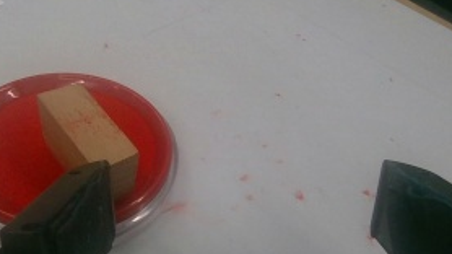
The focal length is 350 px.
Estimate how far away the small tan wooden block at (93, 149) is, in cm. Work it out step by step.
True span ≈ 4.1 cm
Opposite edges: (45, 93), (128, 191)
Apparent span = √((128 − 45)² + (191 − 93)²) = 128 px
Distance = focal length × true span / apparent span = 350 × 4.1 / 128 = 11.2 cm
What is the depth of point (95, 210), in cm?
8.0
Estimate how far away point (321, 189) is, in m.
0.172
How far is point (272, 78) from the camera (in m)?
0.220
